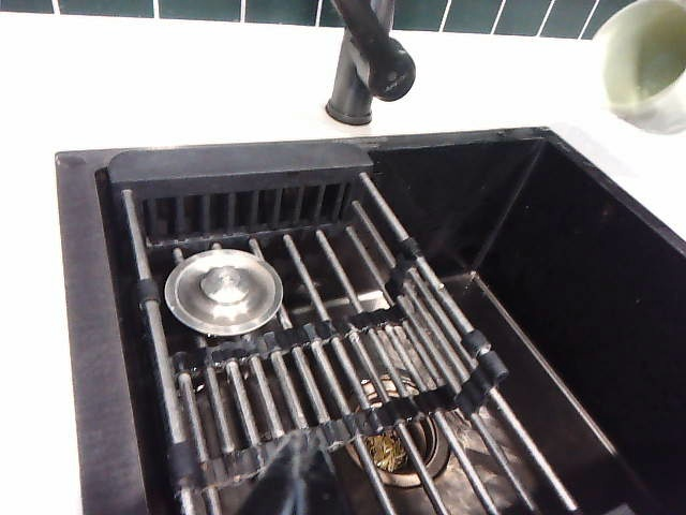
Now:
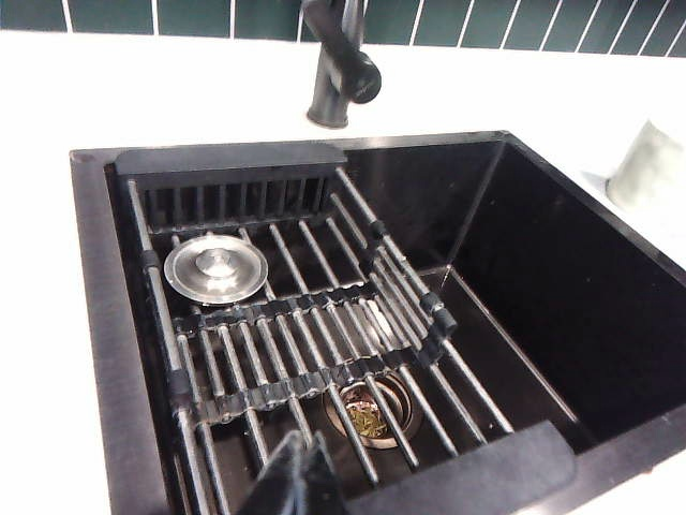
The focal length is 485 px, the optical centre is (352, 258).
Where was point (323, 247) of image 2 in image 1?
[341, 259]
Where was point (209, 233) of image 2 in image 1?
[216, 246]
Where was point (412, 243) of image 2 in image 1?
[436, 249]
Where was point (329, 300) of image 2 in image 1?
[352, 328]
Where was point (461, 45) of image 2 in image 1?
[495, 32]
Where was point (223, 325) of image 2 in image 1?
[232, 361]
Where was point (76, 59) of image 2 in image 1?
[64, 43]
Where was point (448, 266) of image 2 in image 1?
[472, 273]
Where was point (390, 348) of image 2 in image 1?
[423, 387]
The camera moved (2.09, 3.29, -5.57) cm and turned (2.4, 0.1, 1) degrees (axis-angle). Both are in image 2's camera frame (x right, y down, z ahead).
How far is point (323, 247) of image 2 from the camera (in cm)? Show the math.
In image 1: (341, 259)
Lens distortion: small
Corrected for the turn = (341, 259) rotated by (-2.4, -0.1, -1) degrees = (340, 280)
Disparity in y = 280 − 247 = 33 px
Pixels from centre = 280 − 258 = 22 px
Depth = (focal length × move down − pixels from centre × move ahead) ÷ disparity = (485 × 3.29 − 22 × (-5.57)) ÷ 33 = (1595.65 − (-122.54)) ÷ 33 = 1718.19 ÷ 33 = 52.1 cm
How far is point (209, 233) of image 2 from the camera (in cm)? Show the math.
In image 1: (216, 246)
Lens distortion: small
Corrected for the turn = (216, 246) rotated by (-2.4, -0.1, -1) degrees = (215, 269)
Disparity in y = 269 − 233 = 36 px
Pixels from centre = 269 − 258 = 11 px
Depth = (focal length × move down − pixels from centre × move ahead) ÷ disparity = (485 × 3.29 − 11 × (-5.57)) ÷ 36 = (1595.65 − (-61.27)) ÷ 36 = 1656.92 ÷ 36 = 46.0 cm
